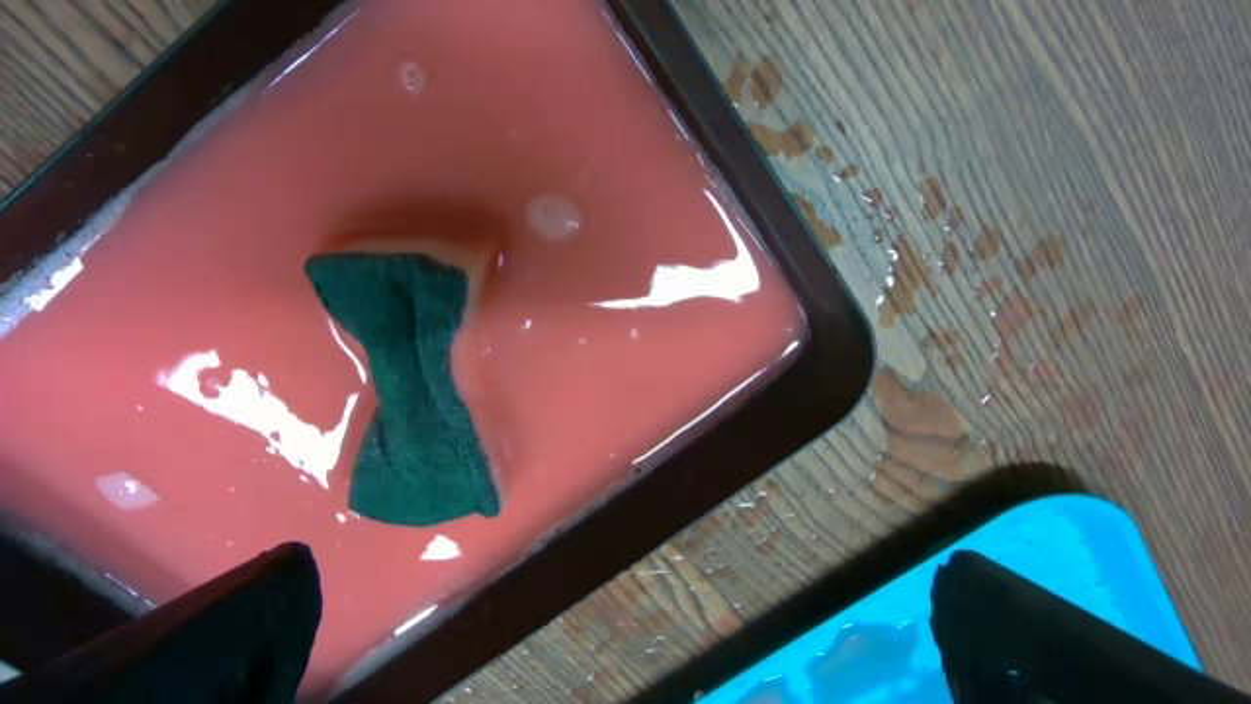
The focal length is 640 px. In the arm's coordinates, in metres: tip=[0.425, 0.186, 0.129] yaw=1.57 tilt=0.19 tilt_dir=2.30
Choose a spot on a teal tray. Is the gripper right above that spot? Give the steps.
Teal tray: pixel (1058, 568)
Going straight down, the gripper lands at: (572, 331)
Gap right in the image ~ 0.215 m
Gap up in the image ~ -0.119 m
Image right, in the arm's axes = (cos(yaw), sin(yaw)) = (cos(1.57), sin(1.57)) = (0.001, 1.000)
Image up, in the arm's axes = (-sin(yaw), cos(yaw)) = (-1.000, 0.001)
Move = gap right * image right + gap up * image up = 0.215 * (0.001, 1.000) + (-0.119) * (-1.000, 0.001) = (0.119, 0.215) m
New position = tip + move = (0.425, 0.186) + (0.119, 0.215) = (0.544, 0.401) m
Distance to move = sqrt(0.119**2 + 0.215**2) = 0.246 m
Lined up (within 0.02 m)? 0.246 >= 0.02, so no
